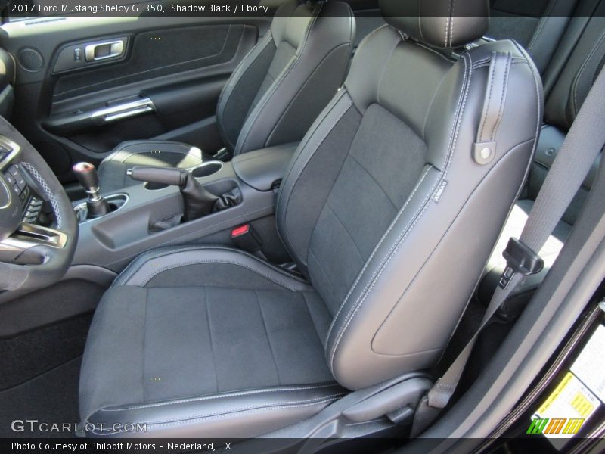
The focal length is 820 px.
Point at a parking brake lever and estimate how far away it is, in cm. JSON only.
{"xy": [184, 183], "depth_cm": 188.1}
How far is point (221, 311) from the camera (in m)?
1.70
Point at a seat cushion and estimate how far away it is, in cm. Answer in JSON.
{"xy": [205, 348], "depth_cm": 159.5}
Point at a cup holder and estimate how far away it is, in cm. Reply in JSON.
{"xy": [193, 172], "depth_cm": 205.9}
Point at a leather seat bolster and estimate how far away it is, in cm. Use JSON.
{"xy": [217, 413], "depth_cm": 145.8}
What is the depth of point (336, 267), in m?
1.65
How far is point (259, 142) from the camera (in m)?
2.19
